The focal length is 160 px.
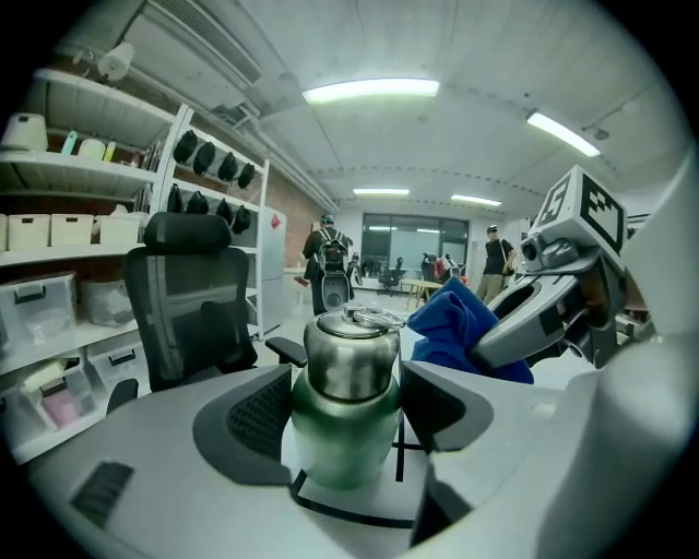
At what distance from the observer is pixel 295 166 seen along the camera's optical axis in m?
2.36

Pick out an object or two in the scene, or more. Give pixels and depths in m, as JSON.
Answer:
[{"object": "drink container", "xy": [344, 372], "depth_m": 0.084}]

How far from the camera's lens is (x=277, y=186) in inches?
102.46

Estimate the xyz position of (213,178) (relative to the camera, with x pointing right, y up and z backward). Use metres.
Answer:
(-1.507, 1.158, -1.368)

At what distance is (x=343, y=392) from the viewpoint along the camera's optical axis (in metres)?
0.09

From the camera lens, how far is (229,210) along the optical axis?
1081 millimetres

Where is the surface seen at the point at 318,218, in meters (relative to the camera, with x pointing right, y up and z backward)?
(-0.813, 1.720, -4.335)

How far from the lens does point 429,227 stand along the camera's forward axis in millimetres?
4503

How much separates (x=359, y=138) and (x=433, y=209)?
3.25 m

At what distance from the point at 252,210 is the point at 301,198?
234.1 cm

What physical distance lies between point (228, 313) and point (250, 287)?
44.32 inches

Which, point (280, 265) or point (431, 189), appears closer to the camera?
point (280, 265)

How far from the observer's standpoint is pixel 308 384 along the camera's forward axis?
0.10 meters

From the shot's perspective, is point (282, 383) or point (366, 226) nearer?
point (282, 383)

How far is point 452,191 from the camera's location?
10.945 ft

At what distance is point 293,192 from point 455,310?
370.0cm

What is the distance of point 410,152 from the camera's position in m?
2.31

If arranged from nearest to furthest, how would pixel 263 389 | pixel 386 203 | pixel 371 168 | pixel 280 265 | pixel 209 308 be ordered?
pixel 263 389, pixel 209 308, pixel 280 265, pixel 371 168, pixel 386 203
